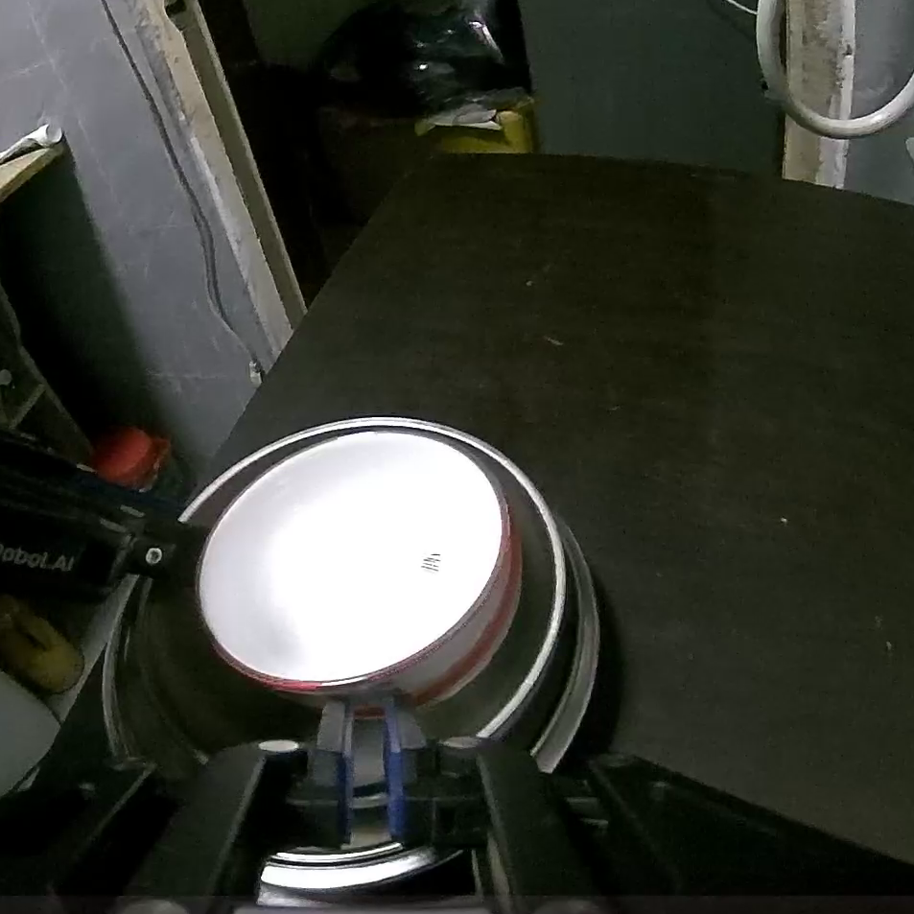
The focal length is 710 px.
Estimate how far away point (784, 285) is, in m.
0.331
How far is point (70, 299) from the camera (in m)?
1.107
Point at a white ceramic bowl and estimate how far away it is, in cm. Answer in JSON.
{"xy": [413, 618], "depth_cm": 16.0}
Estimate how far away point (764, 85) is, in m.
0.783
